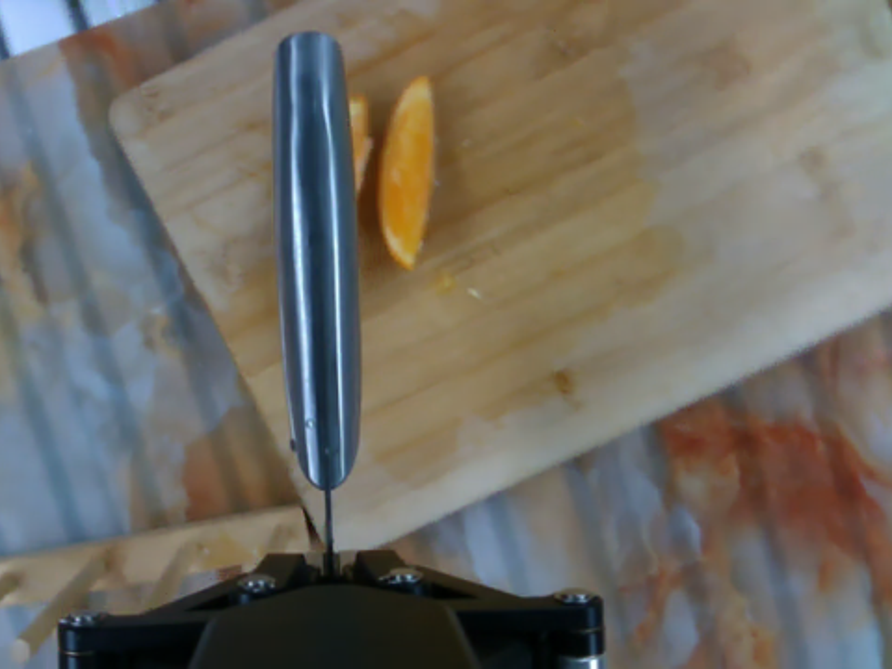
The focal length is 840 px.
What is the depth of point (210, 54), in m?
0.378
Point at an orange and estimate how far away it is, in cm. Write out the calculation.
Location: (407, 157)
Endpoints: (406, 88), (406, 268)
Span in pixels = 268 - 88 = 180 px
Physical span ≈ 7.8 cm
Distance from the camera = focal length * physical span / span in pixels = 840 * 7.8 / 180 = 36.4 cm
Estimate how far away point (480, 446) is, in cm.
38.6
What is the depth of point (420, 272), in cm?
38.2
